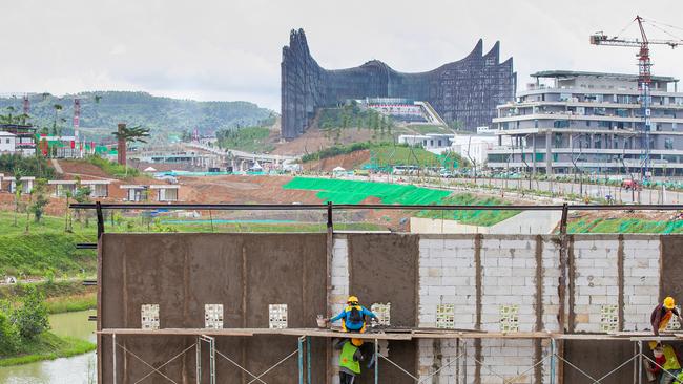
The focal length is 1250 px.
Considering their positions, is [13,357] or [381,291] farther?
[13,357]

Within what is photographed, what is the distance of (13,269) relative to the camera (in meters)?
69.9

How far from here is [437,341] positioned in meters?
22.9

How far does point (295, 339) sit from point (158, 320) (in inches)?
103

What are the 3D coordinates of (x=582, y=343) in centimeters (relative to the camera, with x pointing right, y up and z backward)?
(446, -281, -2303)

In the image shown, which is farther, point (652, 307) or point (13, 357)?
point (13, 357)

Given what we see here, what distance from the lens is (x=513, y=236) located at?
75.2 feet

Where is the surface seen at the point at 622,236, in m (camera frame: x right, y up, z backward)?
(5.22, -0.83, -23.11)

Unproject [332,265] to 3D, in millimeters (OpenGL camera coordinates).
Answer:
(-166, -1376, -23125)

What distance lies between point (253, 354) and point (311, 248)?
2.24 meters

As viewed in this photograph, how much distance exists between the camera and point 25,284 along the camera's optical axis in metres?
64.4

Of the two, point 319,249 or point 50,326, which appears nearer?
point 319,249

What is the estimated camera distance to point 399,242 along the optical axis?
75.9ft

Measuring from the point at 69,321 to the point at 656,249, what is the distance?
4132 centimetres

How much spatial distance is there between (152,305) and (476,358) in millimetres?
6091

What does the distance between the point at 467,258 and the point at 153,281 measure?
5.86 meters

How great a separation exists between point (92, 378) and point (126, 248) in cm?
1927

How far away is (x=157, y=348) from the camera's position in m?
23.2

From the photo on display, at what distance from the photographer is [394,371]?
2295cm

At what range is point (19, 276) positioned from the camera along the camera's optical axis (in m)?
68.7

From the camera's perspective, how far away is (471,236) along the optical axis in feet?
75.4
